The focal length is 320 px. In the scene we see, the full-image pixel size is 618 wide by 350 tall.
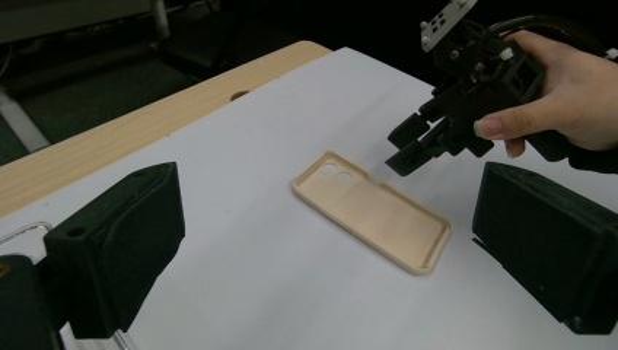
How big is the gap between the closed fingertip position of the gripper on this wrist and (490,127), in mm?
182

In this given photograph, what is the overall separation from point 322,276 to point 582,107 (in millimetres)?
241

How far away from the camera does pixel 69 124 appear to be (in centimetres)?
129.3

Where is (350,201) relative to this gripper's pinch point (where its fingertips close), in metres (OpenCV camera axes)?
(0.037, 0.028, 0.245)

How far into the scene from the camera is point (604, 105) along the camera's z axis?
0.22 m

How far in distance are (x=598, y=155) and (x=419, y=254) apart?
169 mm

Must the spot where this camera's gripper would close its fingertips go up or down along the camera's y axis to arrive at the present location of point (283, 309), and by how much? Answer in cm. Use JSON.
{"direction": "down", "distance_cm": 11.2}

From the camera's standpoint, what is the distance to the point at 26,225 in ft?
0.96

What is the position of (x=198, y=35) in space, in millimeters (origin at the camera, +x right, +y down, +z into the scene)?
(-356, -453, 1021)

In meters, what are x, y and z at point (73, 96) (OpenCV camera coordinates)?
(-1.059, -0.353, 1.413)

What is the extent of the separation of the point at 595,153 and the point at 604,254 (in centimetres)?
26.2

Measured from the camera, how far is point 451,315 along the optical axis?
0.921 feet

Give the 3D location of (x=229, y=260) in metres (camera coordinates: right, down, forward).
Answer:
(-0.073, 0.079, 0.293)

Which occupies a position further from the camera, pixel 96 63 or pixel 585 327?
pixel 96 63

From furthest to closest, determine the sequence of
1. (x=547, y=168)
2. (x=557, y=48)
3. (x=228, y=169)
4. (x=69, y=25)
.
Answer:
(x=69, y=25)
(x=547, y=168)
(x=228, y=169)
(x=557, y=48)

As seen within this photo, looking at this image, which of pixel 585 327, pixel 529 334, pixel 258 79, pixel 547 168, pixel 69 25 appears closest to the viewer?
pixel 585 327

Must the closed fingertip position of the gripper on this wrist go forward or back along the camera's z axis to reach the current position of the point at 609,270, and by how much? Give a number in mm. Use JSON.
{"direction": "back", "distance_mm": 51}

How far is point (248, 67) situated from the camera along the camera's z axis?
1.865 feet

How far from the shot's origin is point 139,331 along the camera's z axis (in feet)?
0.80

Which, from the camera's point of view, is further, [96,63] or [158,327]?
[96,63]

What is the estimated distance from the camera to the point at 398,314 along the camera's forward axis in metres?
0.28

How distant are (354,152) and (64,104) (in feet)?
4.94

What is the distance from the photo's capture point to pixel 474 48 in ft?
0.73

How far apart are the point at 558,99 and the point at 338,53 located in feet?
1.39

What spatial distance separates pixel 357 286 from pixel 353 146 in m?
0.19

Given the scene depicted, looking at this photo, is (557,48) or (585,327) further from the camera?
(557,48)

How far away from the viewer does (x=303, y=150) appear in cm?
40.3
